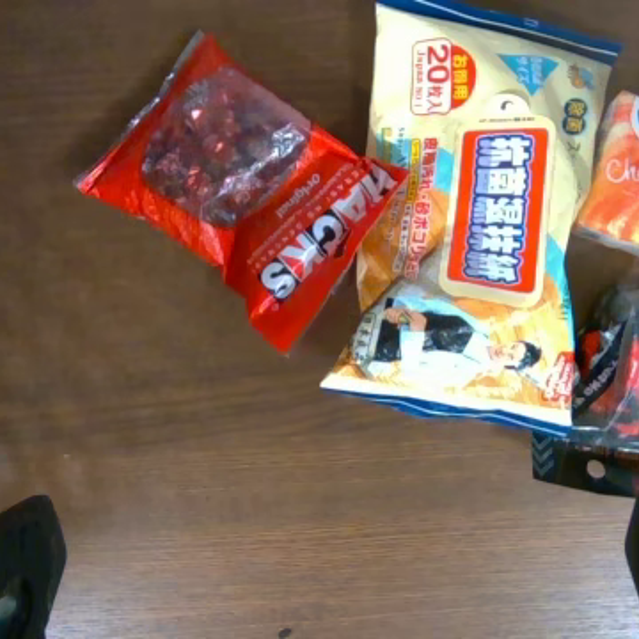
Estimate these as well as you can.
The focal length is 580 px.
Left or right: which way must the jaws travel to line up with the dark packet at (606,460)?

right

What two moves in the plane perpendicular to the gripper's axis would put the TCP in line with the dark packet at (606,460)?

right: 14.3 cm and down: 13.8 cm

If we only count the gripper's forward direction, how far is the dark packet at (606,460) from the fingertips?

about 18.2 cm

